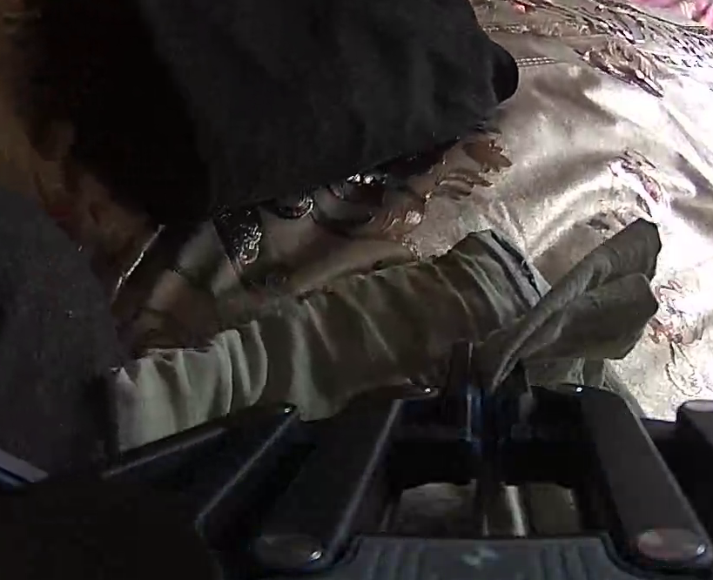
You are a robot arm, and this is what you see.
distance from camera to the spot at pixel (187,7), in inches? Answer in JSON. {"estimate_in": 9.4}
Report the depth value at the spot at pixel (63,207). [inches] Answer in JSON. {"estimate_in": 9.8}
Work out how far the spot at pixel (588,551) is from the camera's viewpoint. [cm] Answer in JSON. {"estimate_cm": 5.6}
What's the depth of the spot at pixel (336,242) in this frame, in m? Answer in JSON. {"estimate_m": 0.279}
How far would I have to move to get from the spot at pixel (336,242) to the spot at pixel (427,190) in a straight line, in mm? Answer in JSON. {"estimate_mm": 59}
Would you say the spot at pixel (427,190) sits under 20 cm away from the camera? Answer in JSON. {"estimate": false}
